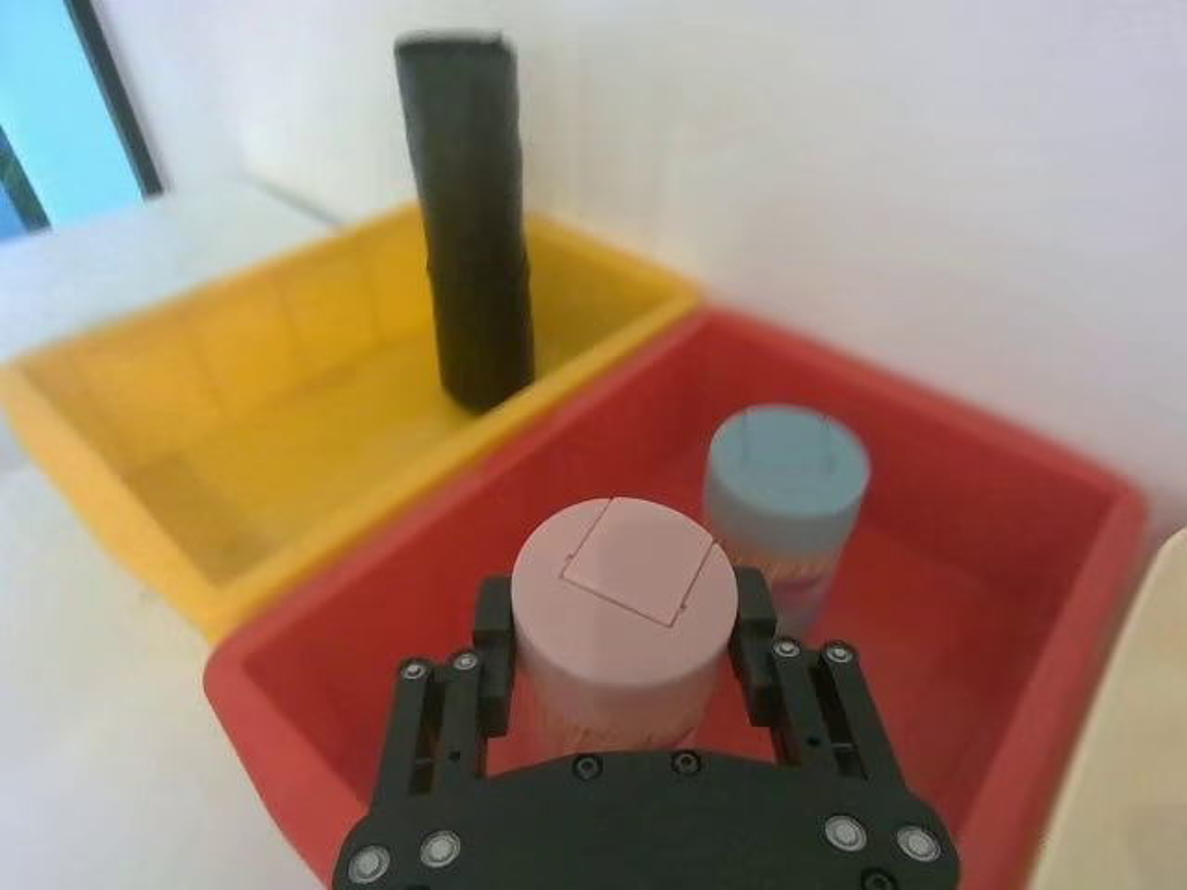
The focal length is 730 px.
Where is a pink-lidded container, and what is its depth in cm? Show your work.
Location: (616, 616)
Edges: (516, 632), (735, 614)
Apparent size = √((735 − 516)² + (632 − 614)²) = 220 px
Actual size ≈ 4.4 cm
Distance = focal length × actual size ÷ apparent size = 730 × 4.4 ÷ 220 = 14.6 cm
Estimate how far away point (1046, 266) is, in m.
0.238
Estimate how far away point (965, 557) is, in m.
0.281
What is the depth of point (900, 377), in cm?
28.2
